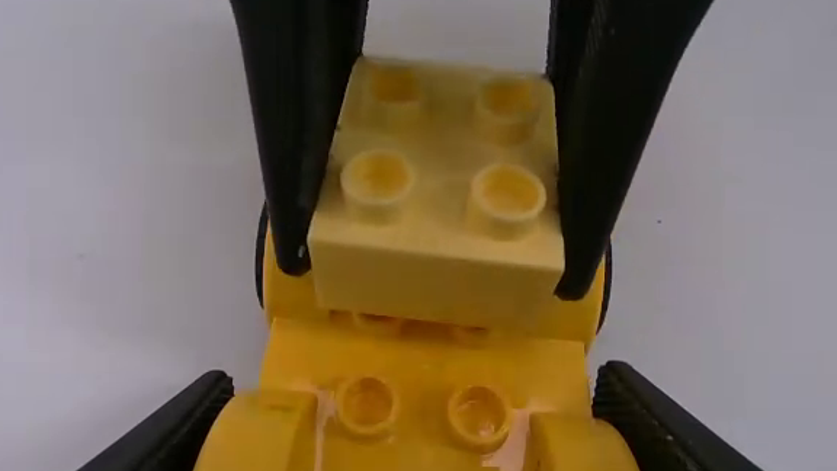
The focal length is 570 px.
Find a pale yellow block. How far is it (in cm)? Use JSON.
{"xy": [435, 189], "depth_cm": 7.5}
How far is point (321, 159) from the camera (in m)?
0.074
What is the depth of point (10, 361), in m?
0.107
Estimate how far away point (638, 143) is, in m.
0.067
